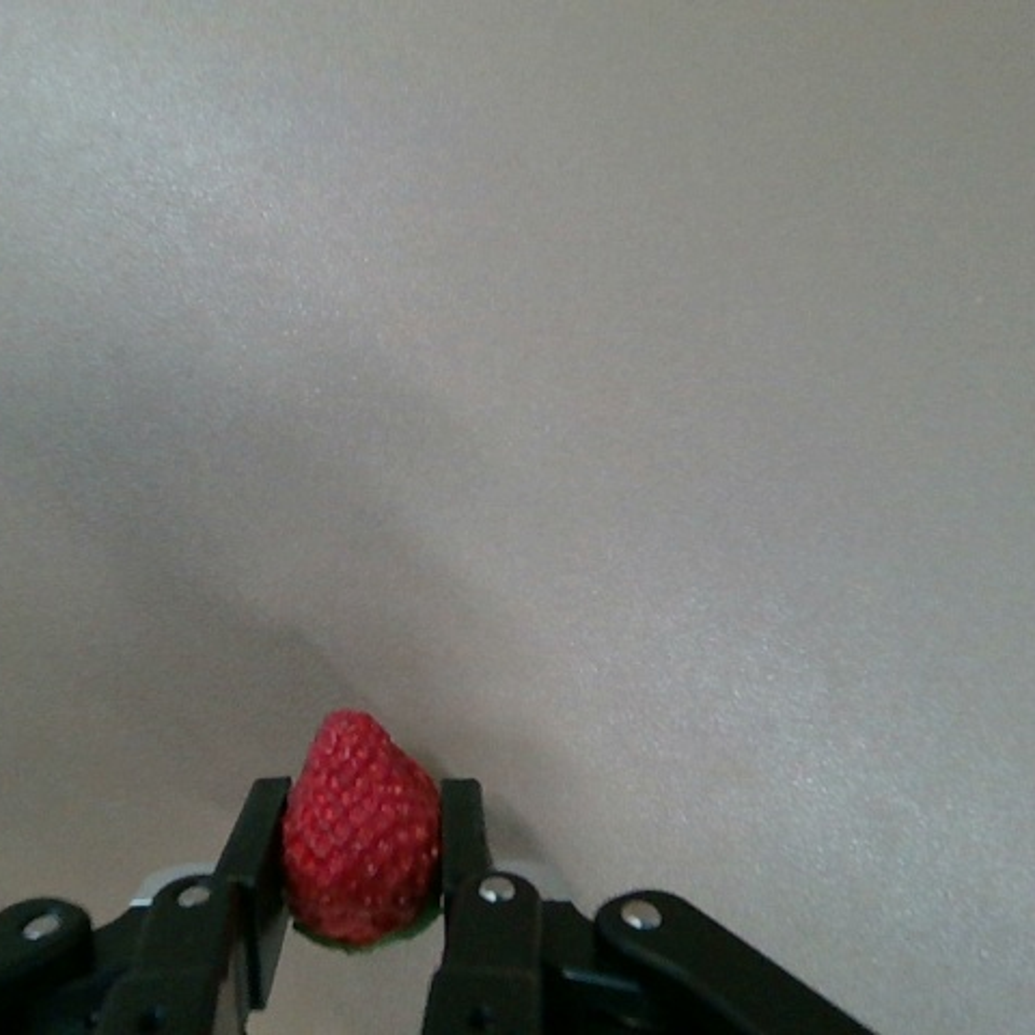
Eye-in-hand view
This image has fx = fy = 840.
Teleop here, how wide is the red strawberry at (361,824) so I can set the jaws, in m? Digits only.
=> 0.026
